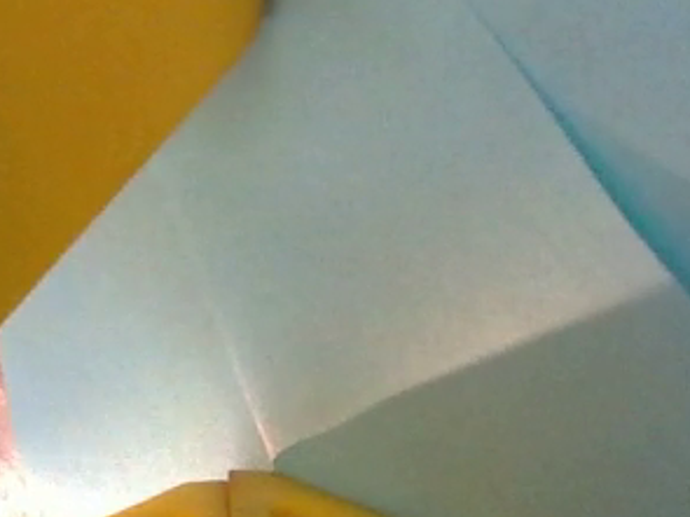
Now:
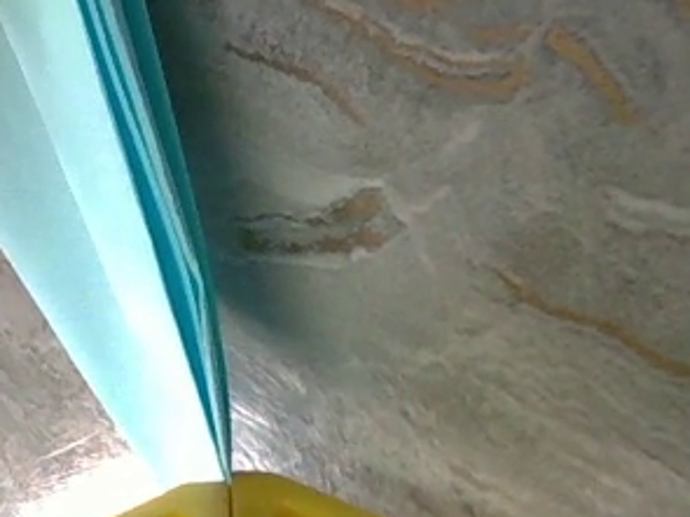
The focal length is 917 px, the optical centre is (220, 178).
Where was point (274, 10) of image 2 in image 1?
moved
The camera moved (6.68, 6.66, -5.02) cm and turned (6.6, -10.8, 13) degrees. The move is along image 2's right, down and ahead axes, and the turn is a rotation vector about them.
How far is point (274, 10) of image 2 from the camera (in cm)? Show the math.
Match in image 1: it moved, so can't triangulate
Depth ≈ 8.7 cm
